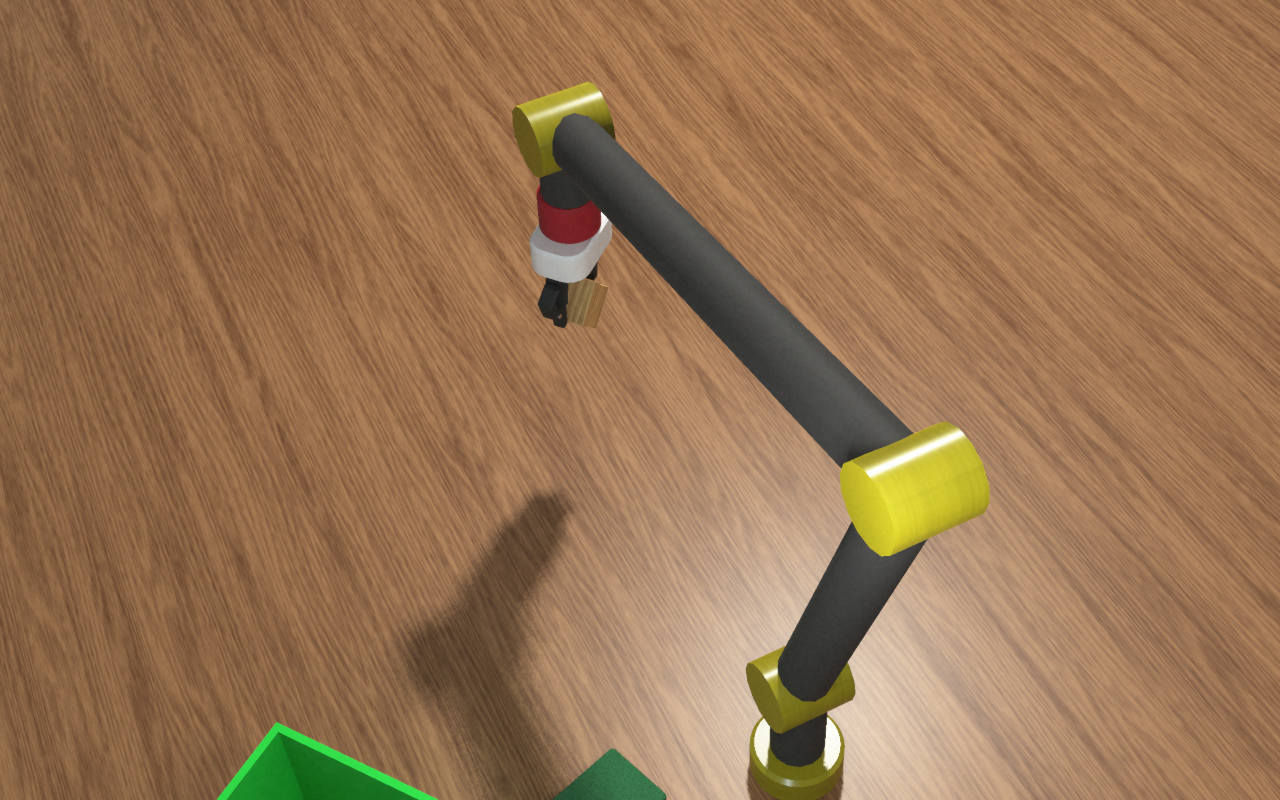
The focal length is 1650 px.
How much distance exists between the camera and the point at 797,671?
1.301m

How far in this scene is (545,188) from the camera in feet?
4.768

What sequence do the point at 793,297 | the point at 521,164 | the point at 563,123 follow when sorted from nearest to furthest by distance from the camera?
the point at 563,123, the point at 793,297, the point at 521,164

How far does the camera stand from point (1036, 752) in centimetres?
147.2

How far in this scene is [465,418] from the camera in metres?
1.777

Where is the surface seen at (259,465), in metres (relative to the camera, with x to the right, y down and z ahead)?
(-0.402, 0.069, 1.745)

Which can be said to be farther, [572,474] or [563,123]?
[572,474]

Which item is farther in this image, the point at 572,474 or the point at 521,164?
the point at 521,164

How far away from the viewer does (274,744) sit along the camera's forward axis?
1.383m

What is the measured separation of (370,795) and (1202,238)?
1153 millimetres

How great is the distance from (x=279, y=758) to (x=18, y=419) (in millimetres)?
621

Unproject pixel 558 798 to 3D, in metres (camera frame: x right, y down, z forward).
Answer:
(-0.070, 0.344, 1.429)

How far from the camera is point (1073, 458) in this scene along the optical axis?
1.701m

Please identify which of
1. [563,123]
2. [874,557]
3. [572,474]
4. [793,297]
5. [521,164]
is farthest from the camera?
[521,164]

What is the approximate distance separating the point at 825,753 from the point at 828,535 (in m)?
0.271

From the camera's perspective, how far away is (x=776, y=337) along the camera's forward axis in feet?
3.691

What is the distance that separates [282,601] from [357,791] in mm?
292

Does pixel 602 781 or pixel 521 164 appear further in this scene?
pixel 521 164

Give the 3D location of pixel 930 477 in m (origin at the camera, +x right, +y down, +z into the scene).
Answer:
(0.176, 0.047, 0.998)

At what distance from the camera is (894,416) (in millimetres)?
1057

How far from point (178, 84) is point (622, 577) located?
1031mm

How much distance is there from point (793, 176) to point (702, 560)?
59.8 centimetres

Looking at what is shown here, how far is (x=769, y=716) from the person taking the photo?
1375mm
